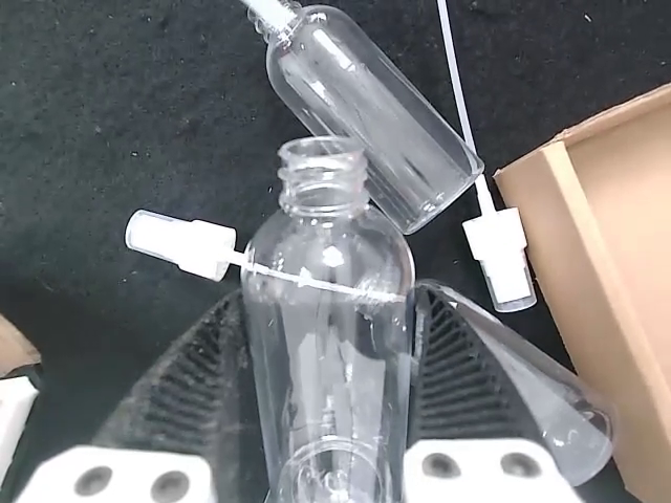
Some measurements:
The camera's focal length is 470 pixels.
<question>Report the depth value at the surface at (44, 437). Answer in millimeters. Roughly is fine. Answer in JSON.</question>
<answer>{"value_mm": 206}</answer>
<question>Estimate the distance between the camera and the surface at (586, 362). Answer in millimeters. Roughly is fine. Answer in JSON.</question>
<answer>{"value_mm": 194}</answer>
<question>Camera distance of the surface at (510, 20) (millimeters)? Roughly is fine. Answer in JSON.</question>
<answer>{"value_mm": 217}</answer>
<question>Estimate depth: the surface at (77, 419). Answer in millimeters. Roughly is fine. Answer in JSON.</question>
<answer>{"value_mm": 206}</answer>
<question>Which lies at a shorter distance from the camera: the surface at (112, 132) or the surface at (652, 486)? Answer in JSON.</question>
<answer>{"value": "surface at (652, 486)"}</answer>
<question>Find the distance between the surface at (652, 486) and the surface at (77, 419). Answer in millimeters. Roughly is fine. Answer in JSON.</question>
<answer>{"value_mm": 234}</answer>
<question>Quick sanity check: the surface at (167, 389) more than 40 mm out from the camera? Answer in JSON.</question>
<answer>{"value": true}</answer>
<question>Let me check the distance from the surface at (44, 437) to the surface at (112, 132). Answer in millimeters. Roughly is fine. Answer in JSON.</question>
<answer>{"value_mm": 136}</answer>
